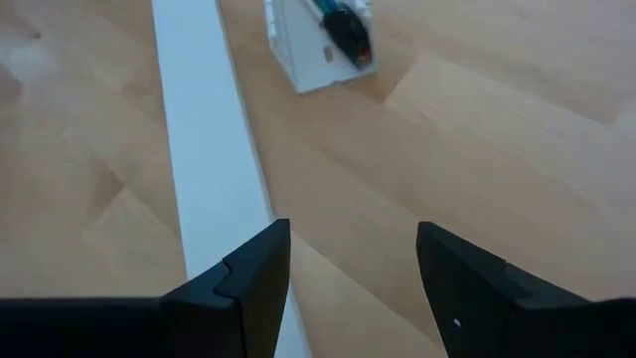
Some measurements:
(1) ok so point (260, 35) and point (327, 323), which one is further away from the camera in this shot
1) point (327, 323)
2) point (260, 35)
Solution: 2
(2) Checking: how far is point (162, 175) from my camera right now?
1) 20.2 cm
2) 33.3 cm
3) 7.5 cm
4) 12.3 cm
Solution: 1
(3) How much distance separates the camera from point (205, 51)?
1) 12.5 cm
2) 76.0 cm
3) 22.8 cm
4) 41.6 cm
Solution: 3
(4) what depth is point (499, 76) at
1) 7.7 cm
2) 16.7 cm
Solution: 2
(5) Estimate how far from the lens point (375, 255) is.
1) 25.8 cm
2) 15.2 cm
Solution: 2
(6) If you measured straight from point (162, 175) to point (327, 323) with a ruler, what would you get?
1) 13.5 cm
2) 21.8 cm
3) 8.4 cm
4) 5.2 cm
Solution: 1
